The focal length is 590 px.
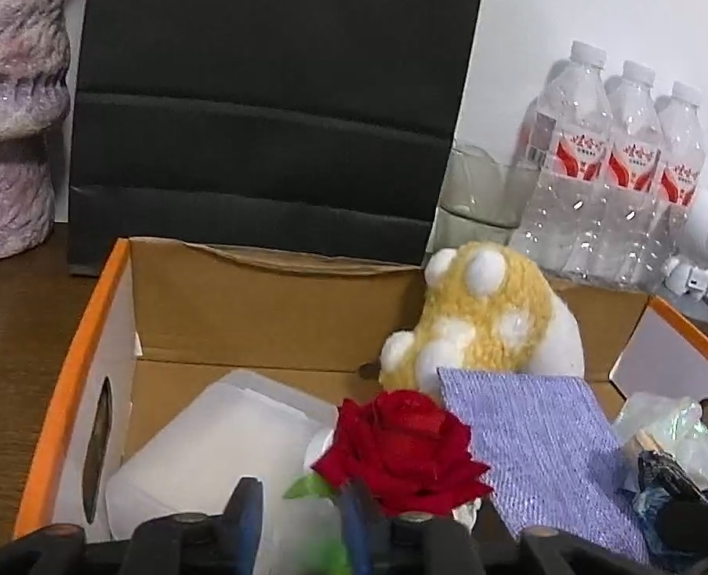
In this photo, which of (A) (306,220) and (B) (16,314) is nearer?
(B) (16,314)

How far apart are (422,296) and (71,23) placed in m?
0.341

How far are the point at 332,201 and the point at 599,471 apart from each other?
25.4 cm

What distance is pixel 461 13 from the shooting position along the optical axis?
358mm

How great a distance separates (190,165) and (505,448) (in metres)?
0.269

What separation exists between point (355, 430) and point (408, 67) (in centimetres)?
26.7

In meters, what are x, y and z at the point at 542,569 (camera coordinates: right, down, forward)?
(0.030, 0.042, 0.080)

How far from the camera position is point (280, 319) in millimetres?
311

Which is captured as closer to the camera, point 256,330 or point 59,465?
point 59,465

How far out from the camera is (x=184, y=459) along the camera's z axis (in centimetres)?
19.0

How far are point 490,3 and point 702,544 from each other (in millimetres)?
457

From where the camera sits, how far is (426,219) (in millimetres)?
421

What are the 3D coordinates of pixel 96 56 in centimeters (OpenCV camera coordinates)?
(-16.1, -15.3, 33.2)

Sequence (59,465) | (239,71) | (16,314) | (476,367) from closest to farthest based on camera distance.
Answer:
(59,465) → (476,367) → (16,314) → (239,71)

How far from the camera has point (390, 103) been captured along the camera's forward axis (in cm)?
38.0

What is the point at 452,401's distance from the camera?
9.17 inches

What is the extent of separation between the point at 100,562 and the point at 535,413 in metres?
0.209

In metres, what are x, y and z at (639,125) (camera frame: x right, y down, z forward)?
(0.270, -0.157, 0.495)

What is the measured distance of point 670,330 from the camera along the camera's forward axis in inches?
13.33

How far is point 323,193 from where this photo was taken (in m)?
0.402

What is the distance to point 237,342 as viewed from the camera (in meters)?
0.312

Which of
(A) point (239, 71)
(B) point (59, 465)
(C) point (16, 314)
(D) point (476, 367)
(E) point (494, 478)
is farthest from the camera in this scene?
(A) point (239, 71)

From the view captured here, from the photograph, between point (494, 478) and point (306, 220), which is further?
point (306, 220)
